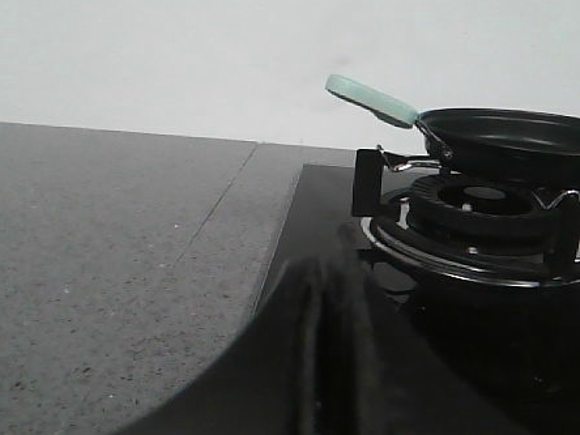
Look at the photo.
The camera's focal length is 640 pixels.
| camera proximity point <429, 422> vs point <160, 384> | Point <429, 422> |
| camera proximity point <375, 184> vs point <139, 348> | Point <139, 348> |
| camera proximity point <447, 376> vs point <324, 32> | Point <447, 376> |
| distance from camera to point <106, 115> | 76.4cm |
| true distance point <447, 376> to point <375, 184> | 37.7cm |
